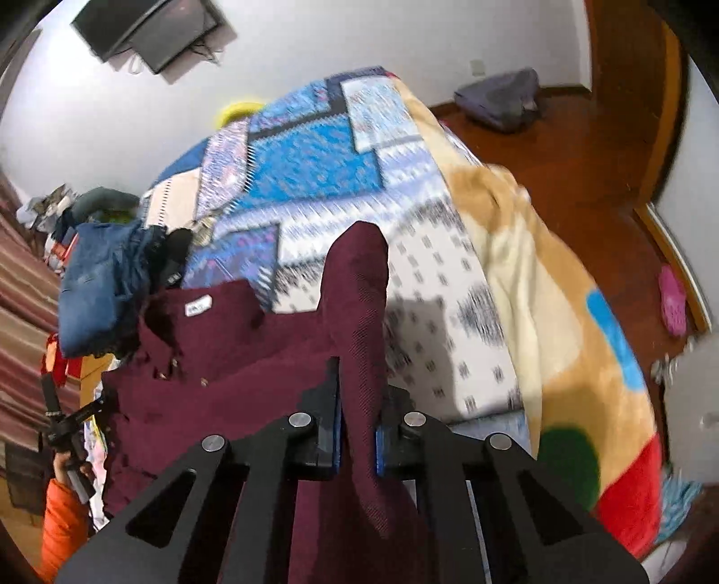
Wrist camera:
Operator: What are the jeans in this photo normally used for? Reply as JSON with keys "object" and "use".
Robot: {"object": "jeans", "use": "worn as clothing on the legs"}
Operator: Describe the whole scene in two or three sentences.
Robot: A gripper is holding up a piece of maroon clothing with a collar over a bed with a patchwork-print cover. A multicolored blanket lies along the right side of the bed, and a pair of jeans and other clothes are piled on the left. Beyond the bed there's a reddish-brown floor, a doorway and a white wall.
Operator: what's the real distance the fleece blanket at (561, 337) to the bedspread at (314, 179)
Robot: approx. 41.6 cm
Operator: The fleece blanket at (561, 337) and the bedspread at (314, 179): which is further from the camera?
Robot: the bedspread
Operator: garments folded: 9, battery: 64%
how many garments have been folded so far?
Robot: 9 garments
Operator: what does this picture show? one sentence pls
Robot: A bedroom seen from a gripper camera, with the black jaws pinching a dark red garment above a bed.
